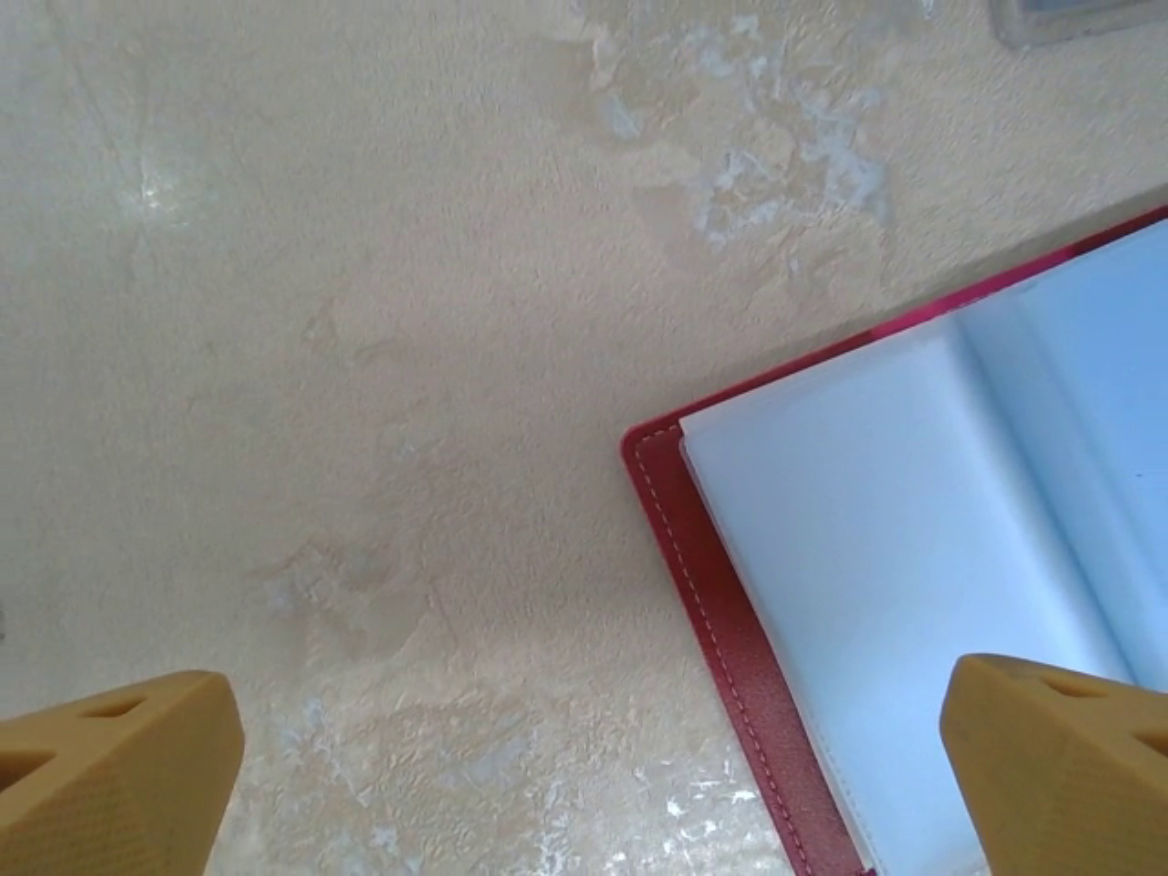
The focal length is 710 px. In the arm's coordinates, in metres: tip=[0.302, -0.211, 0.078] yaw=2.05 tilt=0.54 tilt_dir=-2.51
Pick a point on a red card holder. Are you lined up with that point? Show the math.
Red card holder: pixel (749, 676)
Going straight down, the gripper lands at: (608, 613)
Error right in the image ≈ 0.030 m
Error up in the image ≈ -0.013 m
Image right, in the arm's axes = (cos(yaw), sin(yaw)) = (cos(2.05), sin(2.05)) = (-0.461, 0.887)
Image up, in the arm's axes = (-sin(yaw), cos(yaw)) = (-0.887, -0.461)
Move = error right × image right + error up × image up = 0.030 × (-0.461, 0.887) + (-0.013) × (-0.887, -0.461) = (-0.002, 0.033) m
New position = tip + move = (0.302, -0.211) + (-0.002, 0.033) = (0.300, -0.178) m
Distance to move = √((-0.002)² + 0.033²) = 0.033 m
Lined up (within 0.02 m)? 0.033 ≥ 0.02, so no
